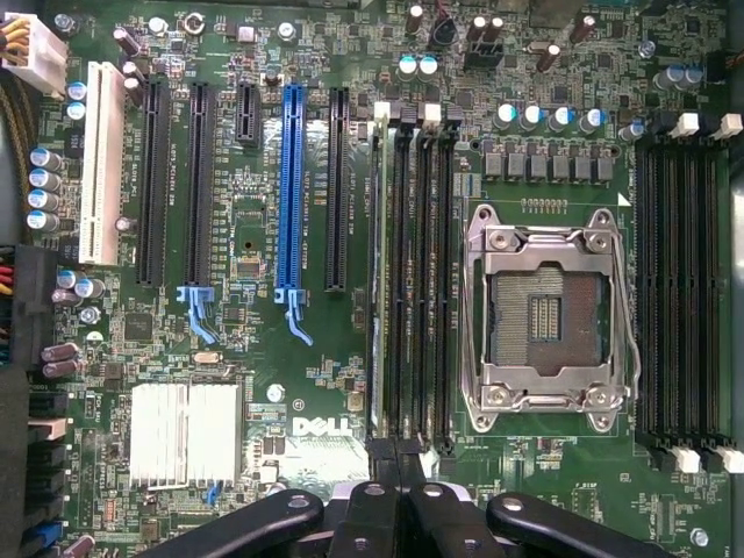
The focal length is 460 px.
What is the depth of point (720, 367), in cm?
21.3
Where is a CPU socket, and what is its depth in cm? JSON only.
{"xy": [546, 343], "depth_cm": 20.9}
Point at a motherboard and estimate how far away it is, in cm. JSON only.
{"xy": [340, 226], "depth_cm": 20.7}
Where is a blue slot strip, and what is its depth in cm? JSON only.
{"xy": [287, 290], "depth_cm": 19.8}
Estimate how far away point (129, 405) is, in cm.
20.2
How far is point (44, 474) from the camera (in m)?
0.193
